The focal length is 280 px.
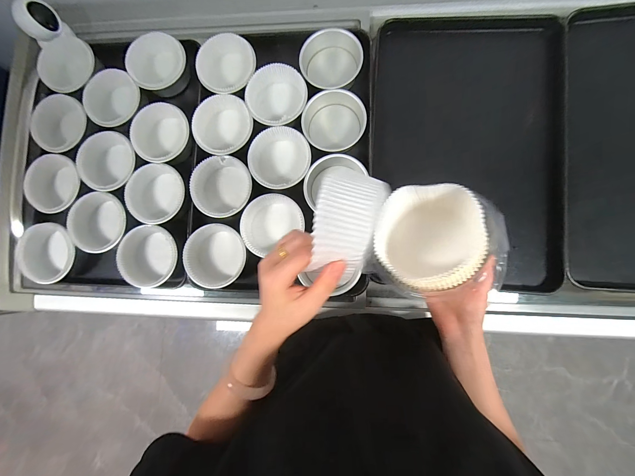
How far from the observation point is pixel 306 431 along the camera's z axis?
0.231m

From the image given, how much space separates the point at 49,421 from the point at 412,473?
196.7 cm

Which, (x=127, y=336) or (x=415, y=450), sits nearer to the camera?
(x=415, y=450)

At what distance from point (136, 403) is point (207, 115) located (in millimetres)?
1485

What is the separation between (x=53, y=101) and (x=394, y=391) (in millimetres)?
962

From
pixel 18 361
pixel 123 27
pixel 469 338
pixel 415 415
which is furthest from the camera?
pixel 18 361

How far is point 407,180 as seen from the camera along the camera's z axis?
2.122ft

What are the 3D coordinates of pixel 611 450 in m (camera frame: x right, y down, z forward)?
(1.235, 0.894, 1.166)

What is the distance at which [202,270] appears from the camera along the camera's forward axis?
61.3cm

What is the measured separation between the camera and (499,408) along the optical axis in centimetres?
35.5

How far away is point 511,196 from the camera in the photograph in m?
0.596

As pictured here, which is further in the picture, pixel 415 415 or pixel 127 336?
pixel 127 336

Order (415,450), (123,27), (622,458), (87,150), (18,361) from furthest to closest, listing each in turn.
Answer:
(18,361) > (622,458) > (123,27) > (87,150) > (415,450)

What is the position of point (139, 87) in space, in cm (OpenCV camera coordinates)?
(-41.8, -35.4, 65.1)

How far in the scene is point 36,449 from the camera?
4.528ft

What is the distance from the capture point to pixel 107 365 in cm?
141.7

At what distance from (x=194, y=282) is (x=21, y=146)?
0.556 metres

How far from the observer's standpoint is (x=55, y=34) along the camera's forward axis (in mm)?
691

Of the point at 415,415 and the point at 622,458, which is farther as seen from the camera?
the point at 622,458

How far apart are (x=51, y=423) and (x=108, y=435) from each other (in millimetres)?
299

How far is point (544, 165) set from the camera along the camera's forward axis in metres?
0.600

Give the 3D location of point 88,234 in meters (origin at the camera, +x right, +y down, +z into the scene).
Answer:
(-0.542, -0.007, 0.657)

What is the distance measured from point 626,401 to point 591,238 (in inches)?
46.55
